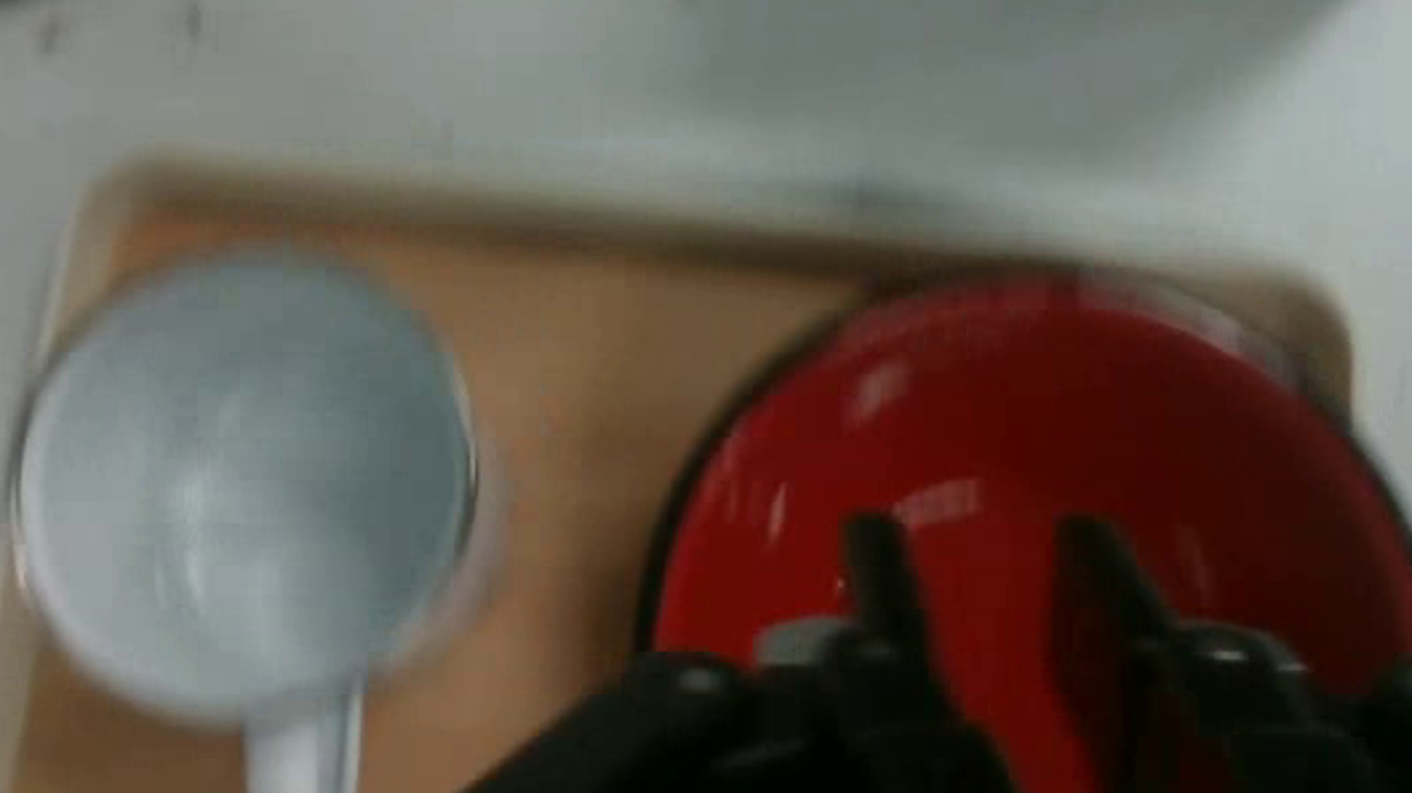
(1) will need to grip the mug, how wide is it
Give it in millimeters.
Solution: 83 mm wide.
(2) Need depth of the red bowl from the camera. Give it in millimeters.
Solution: It's 359 mm away.
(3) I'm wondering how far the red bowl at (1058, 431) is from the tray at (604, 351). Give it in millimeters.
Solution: 110 mm or so.
